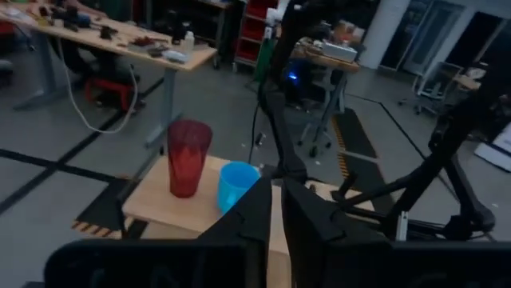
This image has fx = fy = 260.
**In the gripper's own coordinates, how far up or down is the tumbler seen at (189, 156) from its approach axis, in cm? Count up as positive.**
-13.9

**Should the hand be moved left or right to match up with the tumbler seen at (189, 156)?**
left

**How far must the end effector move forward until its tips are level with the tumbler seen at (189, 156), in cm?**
38.0

